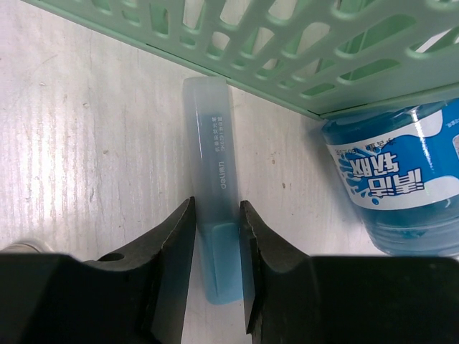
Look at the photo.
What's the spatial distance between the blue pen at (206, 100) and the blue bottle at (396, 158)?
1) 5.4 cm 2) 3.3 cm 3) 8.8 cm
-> 3
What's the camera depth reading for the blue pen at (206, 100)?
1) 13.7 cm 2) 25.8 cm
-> 1
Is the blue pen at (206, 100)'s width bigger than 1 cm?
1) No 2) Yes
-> 2
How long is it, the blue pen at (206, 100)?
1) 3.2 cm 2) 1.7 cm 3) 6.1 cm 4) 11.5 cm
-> 4
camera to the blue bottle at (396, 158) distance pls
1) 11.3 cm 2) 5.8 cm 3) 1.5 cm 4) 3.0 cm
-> 1
